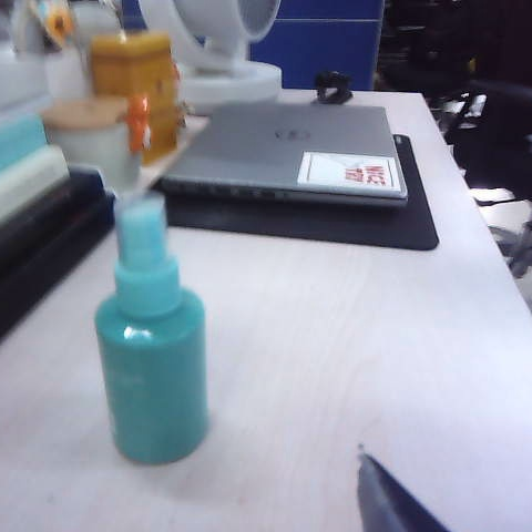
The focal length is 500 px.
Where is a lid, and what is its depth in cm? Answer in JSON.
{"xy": [129, 44], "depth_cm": 51.8}
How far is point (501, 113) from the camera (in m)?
1.297
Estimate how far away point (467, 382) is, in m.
0.262
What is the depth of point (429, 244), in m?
0.391
